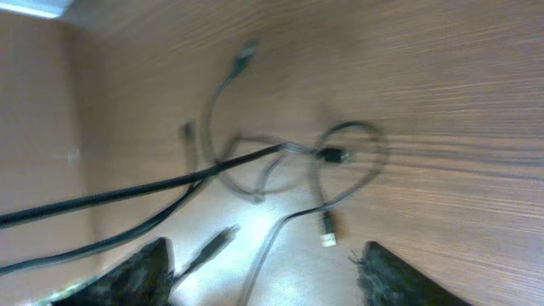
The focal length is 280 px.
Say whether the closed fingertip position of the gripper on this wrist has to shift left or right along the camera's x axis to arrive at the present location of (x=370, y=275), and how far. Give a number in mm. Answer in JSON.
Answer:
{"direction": "right", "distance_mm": 32}

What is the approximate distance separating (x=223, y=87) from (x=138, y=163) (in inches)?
13.11

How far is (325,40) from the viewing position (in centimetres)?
28.4

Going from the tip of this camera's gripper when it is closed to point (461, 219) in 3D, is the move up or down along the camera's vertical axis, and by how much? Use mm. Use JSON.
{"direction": "down", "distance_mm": 21}

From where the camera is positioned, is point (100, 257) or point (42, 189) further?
point (100, 257)

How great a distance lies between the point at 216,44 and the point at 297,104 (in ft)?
0.55

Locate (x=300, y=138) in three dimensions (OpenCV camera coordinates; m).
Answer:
(0.035, -0.015, 0.318)

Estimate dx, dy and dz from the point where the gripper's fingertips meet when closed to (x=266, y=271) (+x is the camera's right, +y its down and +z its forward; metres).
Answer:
(-0.004, 0.131, 0.288)

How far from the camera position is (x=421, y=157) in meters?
0.24

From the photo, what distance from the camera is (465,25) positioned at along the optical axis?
0.21 metres

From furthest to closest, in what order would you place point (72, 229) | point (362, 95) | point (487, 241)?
1. point (72, 229)
2. point (362, 95)
3. point (487, 241)

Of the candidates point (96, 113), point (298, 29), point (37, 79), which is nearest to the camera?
point (298, 29)

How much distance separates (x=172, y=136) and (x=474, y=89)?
1.458 feet

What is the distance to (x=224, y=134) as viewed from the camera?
1.331 feet

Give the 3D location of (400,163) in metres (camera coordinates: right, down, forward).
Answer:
(0.119, 0.010, 0.249)

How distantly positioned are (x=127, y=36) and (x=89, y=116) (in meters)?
0.34

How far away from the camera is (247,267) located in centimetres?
40.8

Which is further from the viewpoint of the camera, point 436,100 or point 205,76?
point 205,76

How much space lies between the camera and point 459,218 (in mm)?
224

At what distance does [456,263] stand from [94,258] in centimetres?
103.5

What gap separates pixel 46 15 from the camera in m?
0.81

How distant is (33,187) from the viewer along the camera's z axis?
79.1cm

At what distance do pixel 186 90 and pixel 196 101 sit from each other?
1.35 inches

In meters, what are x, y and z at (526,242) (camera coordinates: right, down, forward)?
(0.187, 0.066, 0.199)

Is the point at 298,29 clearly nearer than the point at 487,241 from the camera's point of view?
No

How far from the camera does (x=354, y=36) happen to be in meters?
0.27

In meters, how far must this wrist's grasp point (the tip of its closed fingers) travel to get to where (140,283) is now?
0.04
